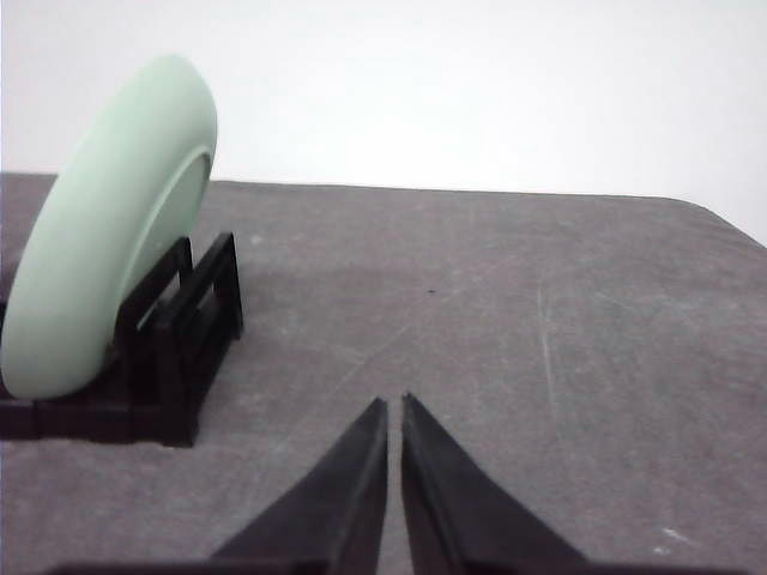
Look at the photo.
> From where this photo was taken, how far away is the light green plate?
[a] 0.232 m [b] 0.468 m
a
